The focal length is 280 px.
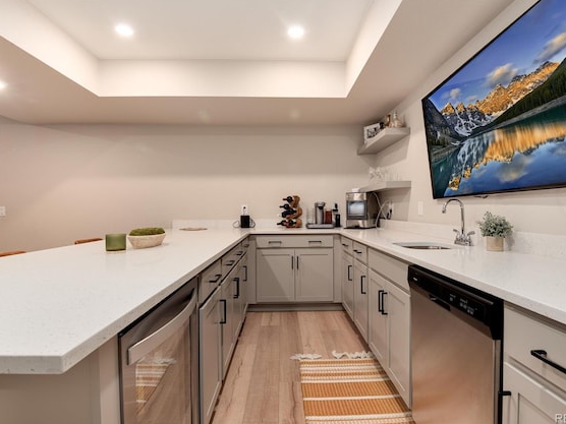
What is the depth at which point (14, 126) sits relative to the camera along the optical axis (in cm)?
381

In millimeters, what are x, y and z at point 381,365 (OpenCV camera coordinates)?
(678, 1057, 1927)

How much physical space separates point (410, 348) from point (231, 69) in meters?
2.77

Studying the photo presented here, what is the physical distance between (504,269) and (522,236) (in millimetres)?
542

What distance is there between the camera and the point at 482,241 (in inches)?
67.8

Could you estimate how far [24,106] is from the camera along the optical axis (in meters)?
3.16

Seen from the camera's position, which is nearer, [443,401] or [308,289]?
[443,401]

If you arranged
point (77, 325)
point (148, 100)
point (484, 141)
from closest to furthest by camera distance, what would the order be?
point (77, 325), point (484, 141), point (148, 100)

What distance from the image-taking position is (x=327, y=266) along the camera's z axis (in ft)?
10.4

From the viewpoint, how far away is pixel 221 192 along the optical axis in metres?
3.82

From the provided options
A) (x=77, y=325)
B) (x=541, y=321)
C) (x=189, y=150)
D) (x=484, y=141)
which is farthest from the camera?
(x=189, y=150)

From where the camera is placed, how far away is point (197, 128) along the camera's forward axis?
378 centimetres

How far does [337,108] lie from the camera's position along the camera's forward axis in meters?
3.09

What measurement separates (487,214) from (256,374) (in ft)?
5.89

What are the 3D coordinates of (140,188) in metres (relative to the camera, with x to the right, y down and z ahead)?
(-1.87, -0.31, 3.83)

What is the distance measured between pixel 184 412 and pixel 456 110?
7.38 feet

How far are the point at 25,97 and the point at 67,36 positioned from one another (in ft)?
3.04

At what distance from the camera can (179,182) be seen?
3.83 meters

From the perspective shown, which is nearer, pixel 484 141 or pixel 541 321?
pixel 541 321

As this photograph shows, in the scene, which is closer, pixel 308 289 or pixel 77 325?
pixel 77 325

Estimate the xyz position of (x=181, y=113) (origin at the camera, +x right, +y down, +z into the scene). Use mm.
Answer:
(-1160, -1137, 3310)

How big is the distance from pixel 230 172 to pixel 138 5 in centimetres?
200

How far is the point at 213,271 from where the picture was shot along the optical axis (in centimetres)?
156
